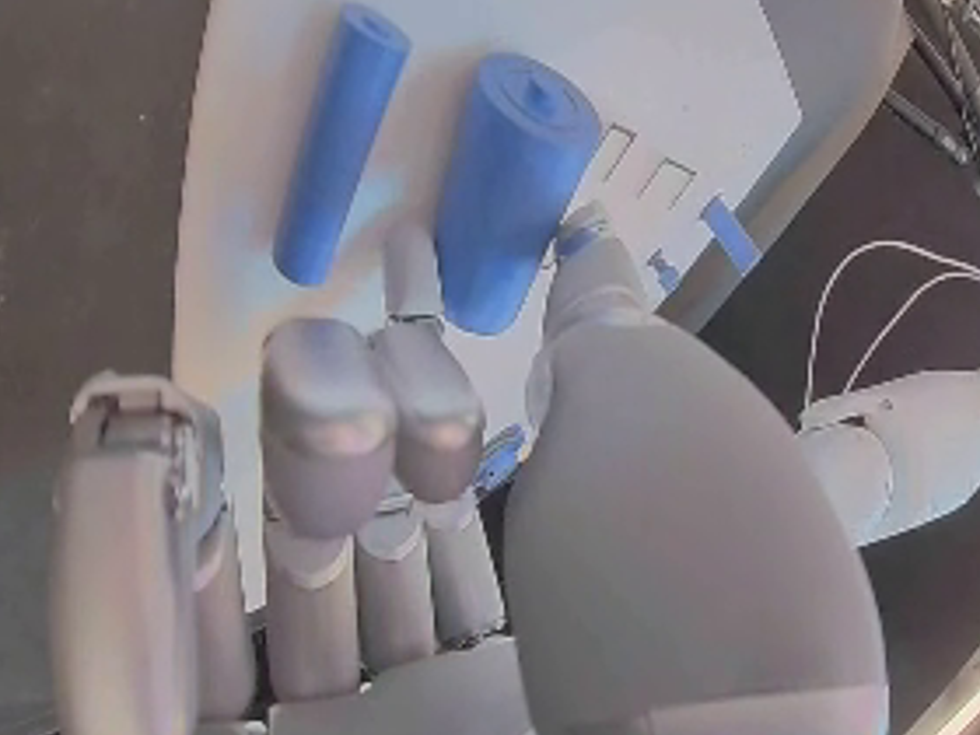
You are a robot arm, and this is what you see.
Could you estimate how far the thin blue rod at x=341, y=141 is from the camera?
83 mm.

